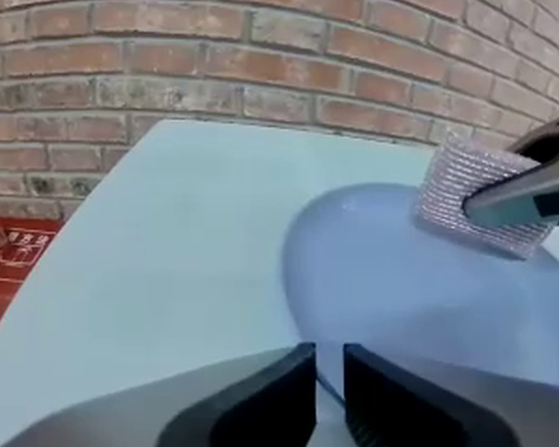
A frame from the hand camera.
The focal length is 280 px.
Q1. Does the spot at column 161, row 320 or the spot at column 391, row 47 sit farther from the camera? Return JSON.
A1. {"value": "spot at column 391, row 47"}

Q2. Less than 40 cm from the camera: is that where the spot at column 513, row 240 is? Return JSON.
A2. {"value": true}

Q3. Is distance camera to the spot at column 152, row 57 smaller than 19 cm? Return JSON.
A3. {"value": false}

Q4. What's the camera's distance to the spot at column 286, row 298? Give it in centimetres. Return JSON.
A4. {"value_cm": 17.2}

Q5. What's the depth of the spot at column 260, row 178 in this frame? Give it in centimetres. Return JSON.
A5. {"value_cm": 30.5}

